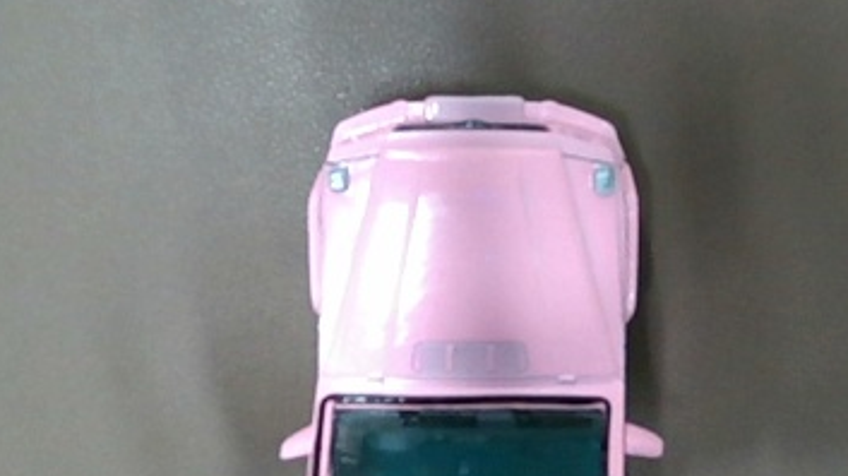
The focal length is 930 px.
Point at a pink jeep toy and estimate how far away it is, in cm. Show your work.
Pixel: (472, 219)
Endpoints: (313, 298), (635, 298)
Size in pixels = 635 - 313 = 322 px
Physical size ~ 4.7 cm
Depth = focal length * physical size / size in pixels = 930 * 4.7 / 322 = 13.6 cm
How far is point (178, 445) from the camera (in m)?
0.168
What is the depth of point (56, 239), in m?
0.162
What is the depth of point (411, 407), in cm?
12.8
